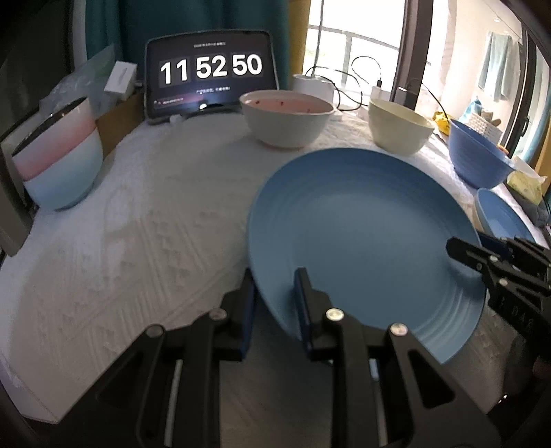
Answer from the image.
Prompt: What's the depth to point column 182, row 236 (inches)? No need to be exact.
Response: 6

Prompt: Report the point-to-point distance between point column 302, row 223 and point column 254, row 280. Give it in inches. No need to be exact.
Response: 3

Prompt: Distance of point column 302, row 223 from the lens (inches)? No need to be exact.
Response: 6

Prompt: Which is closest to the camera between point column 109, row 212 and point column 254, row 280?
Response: point column 254, row 280

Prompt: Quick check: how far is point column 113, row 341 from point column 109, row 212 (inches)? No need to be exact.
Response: 5

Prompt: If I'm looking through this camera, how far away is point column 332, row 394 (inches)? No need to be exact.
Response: 3

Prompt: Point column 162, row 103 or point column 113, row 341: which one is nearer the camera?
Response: point column 113, row 341

